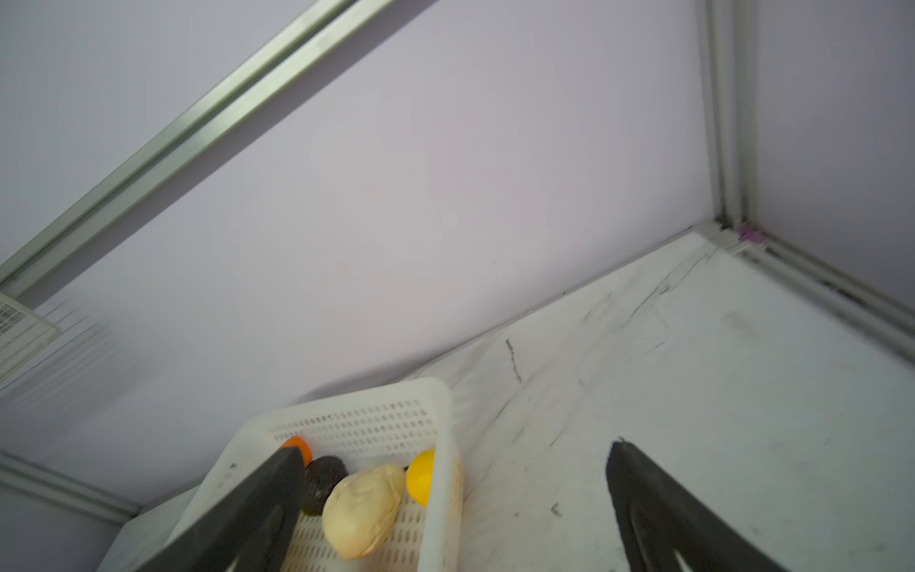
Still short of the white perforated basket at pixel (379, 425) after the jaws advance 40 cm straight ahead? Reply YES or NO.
NO

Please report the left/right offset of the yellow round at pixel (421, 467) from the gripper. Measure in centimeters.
left by 2.9 cm

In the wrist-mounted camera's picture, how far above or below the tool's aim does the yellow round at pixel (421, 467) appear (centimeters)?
down by 21.7 cm

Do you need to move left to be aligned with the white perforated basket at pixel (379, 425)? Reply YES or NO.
YES

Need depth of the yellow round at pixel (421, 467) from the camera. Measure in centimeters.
32.1 cm

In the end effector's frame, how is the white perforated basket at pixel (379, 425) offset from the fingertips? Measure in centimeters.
left by 8.5 cm, down by 24.1 cm, forward by 21.3 cm

